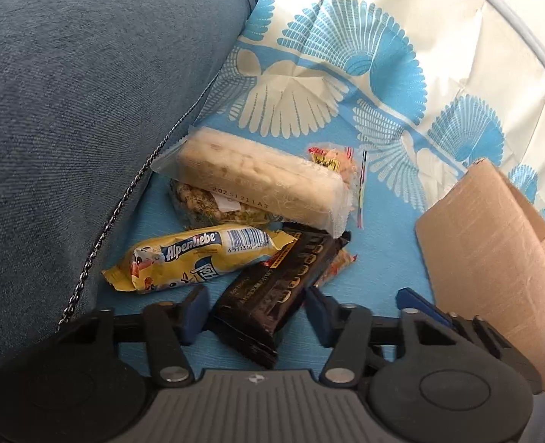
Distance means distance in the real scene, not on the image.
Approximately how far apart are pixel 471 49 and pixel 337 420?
2.060ft

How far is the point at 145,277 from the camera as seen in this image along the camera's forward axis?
143mm

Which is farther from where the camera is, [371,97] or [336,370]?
[371,97]

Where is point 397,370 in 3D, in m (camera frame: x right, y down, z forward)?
(0.032, 0.037, 0.058)

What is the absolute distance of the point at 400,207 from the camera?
0.35 metres

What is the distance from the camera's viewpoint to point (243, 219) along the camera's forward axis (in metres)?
0.19

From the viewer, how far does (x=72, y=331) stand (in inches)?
2.65

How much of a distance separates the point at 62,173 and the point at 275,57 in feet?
1.13

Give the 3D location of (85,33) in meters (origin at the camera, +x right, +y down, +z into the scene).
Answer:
(-0.061, -0.064, 0.063)

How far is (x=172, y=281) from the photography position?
0.513ft

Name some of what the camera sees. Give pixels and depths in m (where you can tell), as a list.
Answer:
- yellow Alpenliebe candy bag [195, 259]: 0.161 m
- blue cloth [377, 274]: 0.247 m
- big blue cushion [59, 122]: 0.061 m
- black cracker pack [267, 297]: 0.156 m
- clear wrapper [260, 179]

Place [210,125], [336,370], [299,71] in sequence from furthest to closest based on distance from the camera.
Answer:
[299,71] → [210,125] → [336,370]

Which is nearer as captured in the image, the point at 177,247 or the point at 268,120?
the point at 177,247

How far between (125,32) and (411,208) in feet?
1.25

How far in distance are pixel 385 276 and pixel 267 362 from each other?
0.522 ft

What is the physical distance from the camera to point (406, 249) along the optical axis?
294 mm

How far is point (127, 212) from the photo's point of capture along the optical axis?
160 mm

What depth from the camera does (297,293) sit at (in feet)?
0.52
